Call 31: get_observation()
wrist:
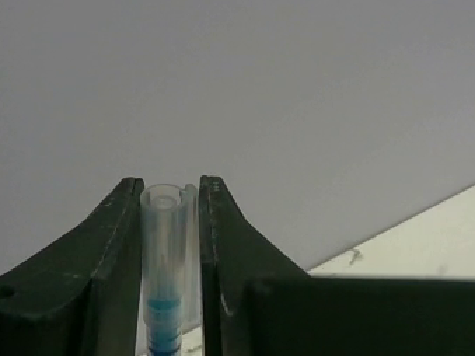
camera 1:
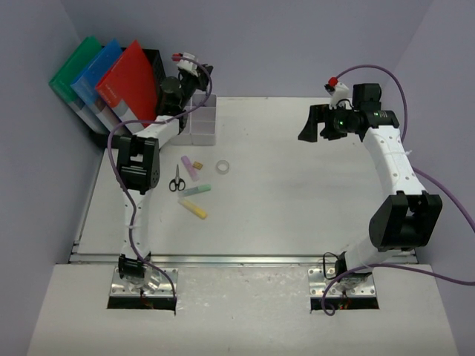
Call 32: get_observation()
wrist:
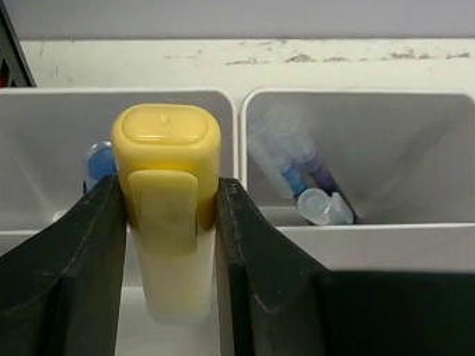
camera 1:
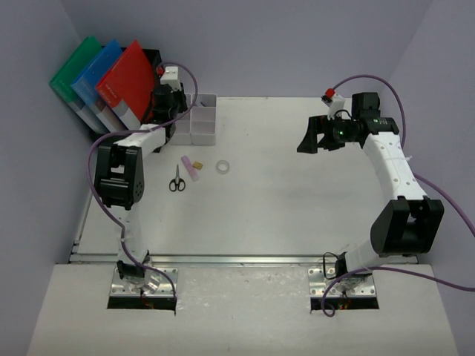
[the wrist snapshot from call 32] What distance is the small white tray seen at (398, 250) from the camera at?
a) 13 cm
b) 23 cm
b
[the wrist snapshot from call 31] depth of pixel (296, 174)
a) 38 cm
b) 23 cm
a
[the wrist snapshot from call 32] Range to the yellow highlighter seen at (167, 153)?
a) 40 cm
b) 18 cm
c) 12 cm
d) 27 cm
c
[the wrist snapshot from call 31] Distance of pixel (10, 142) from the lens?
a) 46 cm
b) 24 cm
b
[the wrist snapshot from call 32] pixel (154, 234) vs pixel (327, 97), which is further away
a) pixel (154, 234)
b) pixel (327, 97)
b
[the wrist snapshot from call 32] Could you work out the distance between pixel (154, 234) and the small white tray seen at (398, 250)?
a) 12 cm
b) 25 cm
a
